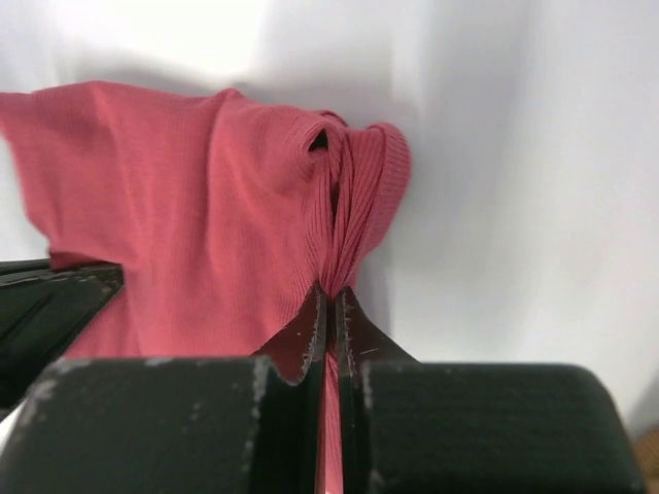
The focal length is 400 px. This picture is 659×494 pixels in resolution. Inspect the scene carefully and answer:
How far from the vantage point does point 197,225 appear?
18.5 centimetres

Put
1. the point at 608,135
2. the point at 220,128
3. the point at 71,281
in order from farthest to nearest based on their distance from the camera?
the point at 71,281, the point at 220,128, the point at 608,135

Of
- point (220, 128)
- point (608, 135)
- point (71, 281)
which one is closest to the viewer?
point (608, 135)

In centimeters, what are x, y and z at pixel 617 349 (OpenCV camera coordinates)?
(11.4, 4.0, 15.8)

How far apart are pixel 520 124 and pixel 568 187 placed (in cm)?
3.0

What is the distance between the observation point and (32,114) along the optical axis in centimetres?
18.1

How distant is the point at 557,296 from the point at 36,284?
24.3 cm

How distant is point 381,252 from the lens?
0.183 meters

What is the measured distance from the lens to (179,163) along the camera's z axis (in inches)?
6.94

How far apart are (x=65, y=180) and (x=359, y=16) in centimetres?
15.7

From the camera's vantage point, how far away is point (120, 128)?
0.178 m

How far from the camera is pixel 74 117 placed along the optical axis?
0.181 m

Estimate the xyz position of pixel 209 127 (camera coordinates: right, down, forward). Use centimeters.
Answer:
(-5.5, -5.4, 17.2)

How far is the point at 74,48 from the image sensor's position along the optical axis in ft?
0.699

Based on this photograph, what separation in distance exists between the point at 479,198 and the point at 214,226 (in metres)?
0.116

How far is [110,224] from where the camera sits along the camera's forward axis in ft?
0.645

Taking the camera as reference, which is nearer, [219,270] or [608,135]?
[608,135]

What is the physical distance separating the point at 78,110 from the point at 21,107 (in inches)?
1.07

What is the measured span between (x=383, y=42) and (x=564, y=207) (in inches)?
3.70

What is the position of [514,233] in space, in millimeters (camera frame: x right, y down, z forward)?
(72, -7, 158)

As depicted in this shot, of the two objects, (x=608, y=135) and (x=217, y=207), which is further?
(x=217, y=207)

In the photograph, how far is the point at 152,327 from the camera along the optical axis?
203 millimetres
